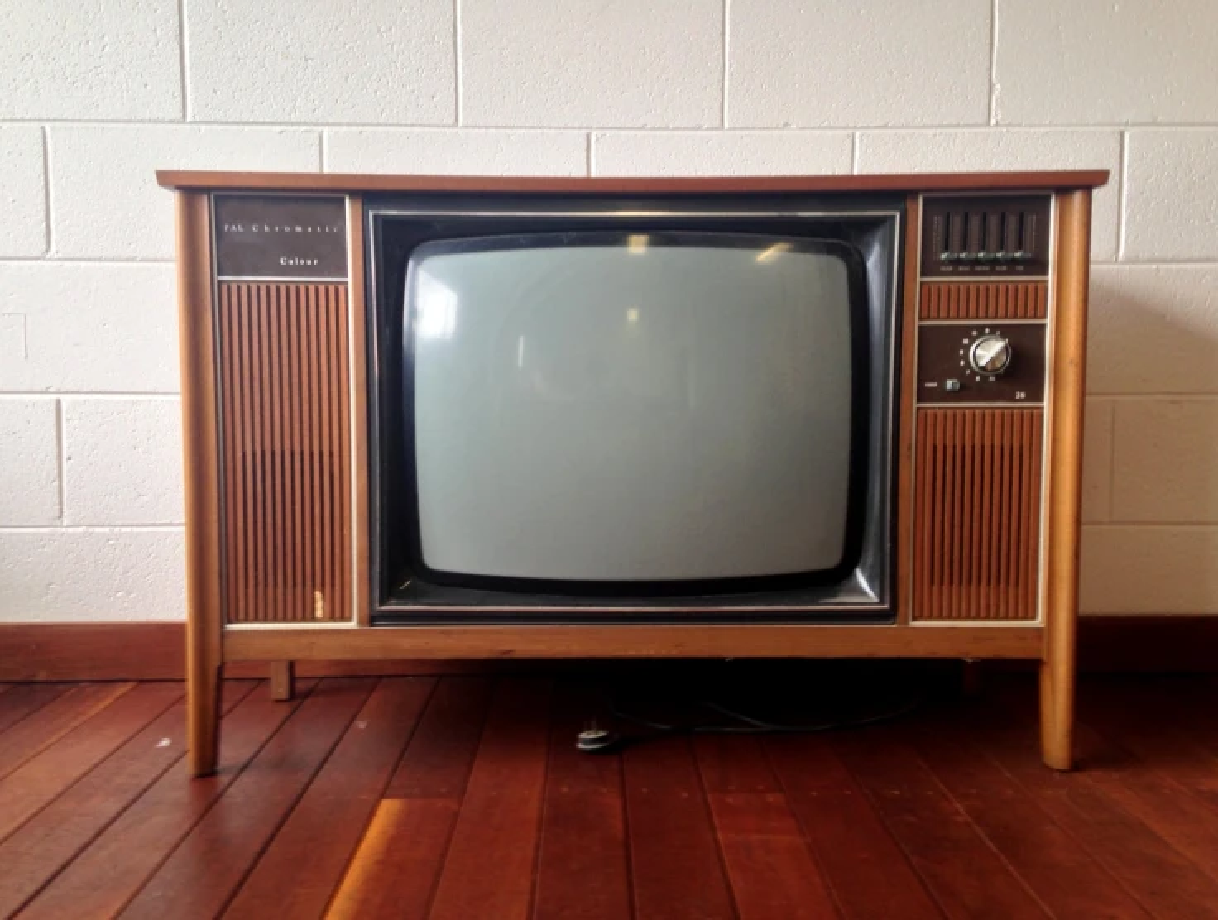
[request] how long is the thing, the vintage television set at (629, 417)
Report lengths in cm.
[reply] Approximately 103.5 centimeters.
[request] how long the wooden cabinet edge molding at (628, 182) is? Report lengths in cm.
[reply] Approximately 105.0 centimeters.
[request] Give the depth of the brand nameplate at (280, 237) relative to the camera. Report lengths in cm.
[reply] Approximately 114.8 centimeters.
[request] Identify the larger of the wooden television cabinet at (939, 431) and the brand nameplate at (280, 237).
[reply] The wooden television cabinet.
